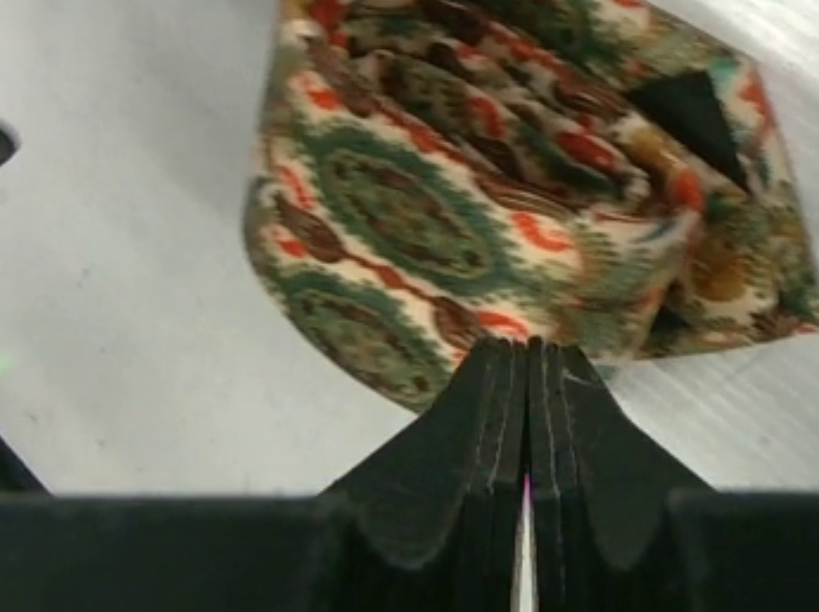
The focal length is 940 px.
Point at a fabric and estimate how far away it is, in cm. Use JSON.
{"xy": [506, 153], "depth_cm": 16.6}
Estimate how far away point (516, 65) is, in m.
0.181
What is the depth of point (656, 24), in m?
0.178
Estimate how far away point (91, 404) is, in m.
0.367
